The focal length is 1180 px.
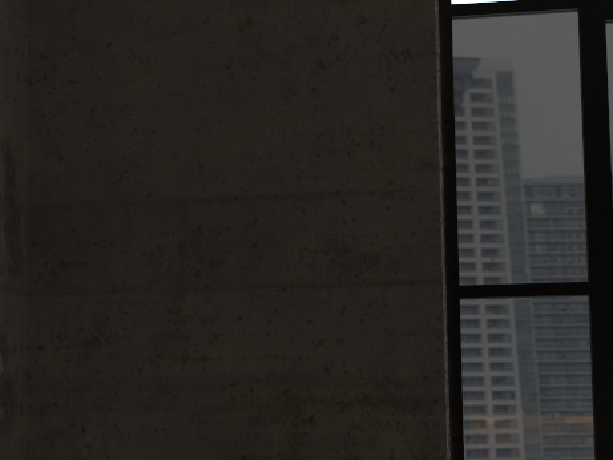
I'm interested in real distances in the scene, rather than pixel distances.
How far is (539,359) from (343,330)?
0.42m

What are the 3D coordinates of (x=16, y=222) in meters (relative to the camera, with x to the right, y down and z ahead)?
(-0.64, -0.02, 2.58)

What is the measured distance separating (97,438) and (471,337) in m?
0.84

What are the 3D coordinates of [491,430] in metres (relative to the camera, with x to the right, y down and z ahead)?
(0.39, 0.43, 2.52)

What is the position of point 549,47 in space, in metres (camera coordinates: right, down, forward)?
(0.53, -0.40, 2.64)

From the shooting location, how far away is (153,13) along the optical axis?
268cm

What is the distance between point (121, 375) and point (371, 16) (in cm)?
96

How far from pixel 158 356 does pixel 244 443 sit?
266 millimetres

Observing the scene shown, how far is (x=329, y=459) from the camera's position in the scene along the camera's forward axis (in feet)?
8.13

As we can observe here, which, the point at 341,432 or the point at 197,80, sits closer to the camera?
the point at 341,432

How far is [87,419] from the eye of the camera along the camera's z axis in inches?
100

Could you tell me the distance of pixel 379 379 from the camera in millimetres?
2495

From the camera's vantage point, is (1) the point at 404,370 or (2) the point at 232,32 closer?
(1) the point at 404,370

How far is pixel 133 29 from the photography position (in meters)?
2.68

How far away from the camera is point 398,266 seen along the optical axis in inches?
99.5

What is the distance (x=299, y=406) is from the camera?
2.50 meters

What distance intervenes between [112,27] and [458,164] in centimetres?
83

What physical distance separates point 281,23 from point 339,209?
17.2 inches

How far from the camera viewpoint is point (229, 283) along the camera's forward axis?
256 cm

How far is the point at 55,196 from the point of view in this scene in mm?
2636
